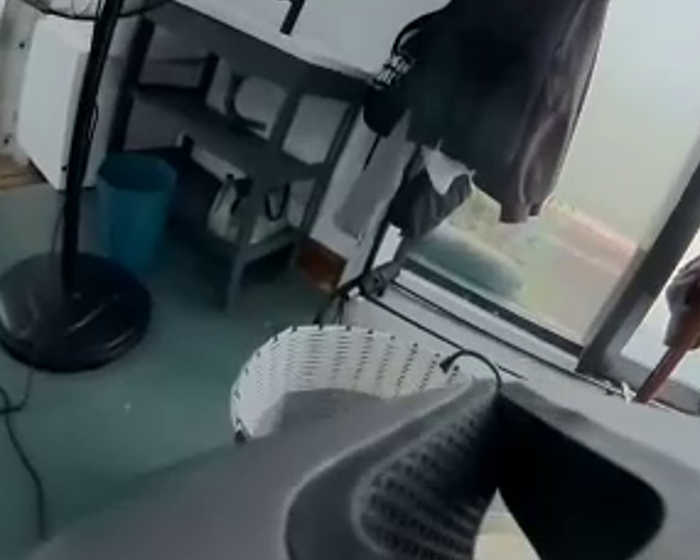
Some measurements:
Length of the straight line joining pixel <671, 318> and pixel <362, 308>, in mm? 989 mm
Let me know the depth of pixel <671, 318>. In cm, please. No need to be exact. 66 cm
